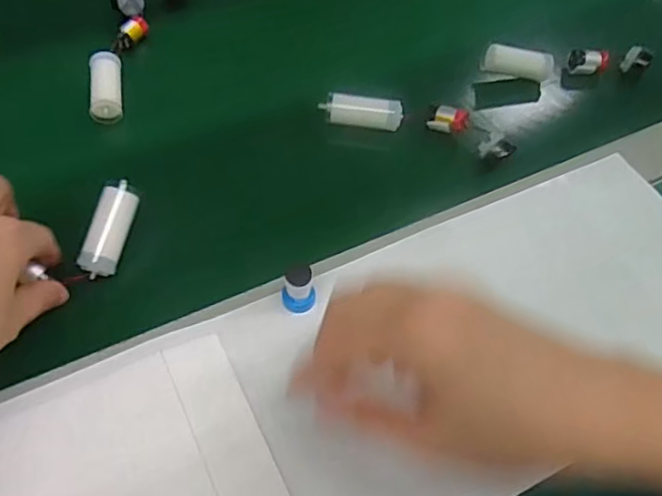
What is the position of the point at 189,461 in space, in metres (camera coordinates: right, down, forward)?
(-0.067, 0.102, 0.285)

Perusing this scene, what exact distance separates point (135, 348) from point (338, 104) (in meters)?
0.21

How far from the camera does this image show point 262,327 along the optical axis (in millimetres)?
327

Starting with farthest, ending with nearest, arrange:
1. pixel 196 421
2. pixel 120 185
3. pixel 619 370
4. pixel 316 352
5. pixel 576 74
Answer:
pixel 576 74 > pixel 120 185 > pixel 196 421 > pixel 316 352 > pixel 619 370

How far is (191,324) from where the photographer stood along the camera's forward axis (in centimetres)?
32.7

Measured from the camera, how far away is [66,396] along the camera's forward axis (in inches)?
11.84

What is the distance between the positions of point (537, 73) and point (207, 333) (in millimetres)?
307

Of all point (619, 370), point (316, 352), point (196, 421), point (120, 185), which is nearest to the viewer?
point (619, 370)

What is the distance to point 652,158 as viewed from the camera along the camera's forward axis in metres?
0.40

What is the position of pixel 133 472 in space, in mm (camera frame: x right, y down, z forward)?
(-94, 107, 285)

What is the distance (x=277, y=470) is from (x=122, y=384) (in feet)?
0.30

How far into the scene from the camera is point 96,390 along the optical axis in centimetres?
30.3

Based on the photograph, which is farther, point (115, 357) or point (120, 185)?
point (120, 185)

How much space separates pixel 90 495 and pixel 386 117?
28.8 cm

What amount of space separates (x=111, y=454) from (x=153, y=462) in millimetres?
21

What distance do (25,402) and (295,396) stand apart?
0.456ft

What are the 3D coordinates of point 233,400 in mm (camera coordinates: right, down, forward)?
(-50, 78, 304)

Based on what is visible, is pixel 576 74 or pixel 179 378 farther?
pixel 576 74

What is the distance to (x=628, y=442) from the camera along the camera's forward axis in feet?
0.73

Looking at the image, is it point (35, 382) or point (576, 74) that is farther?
point (576, 74)

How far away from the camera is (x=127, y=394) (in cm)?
30.2

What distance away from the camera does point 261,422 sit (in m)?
0.30

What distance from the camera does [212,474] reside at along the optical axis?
0.28m
